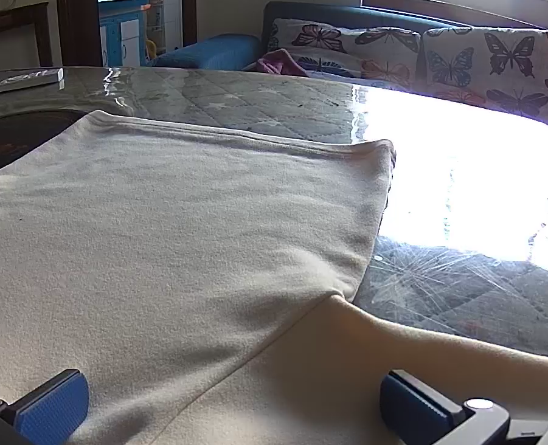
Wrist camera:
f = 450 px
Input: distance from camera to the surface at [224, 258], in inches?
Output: 8.6 inches
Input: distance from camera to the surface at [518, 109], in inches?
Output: 61.9 inches
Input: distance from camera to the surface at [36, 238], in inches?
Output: 9.0 inches
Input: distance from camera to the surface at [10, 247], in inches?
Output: 8.6 inches
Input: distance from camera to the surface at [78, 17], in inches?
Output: 89.8 inches
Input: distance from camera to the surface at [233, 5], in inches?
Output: 77.2 inches
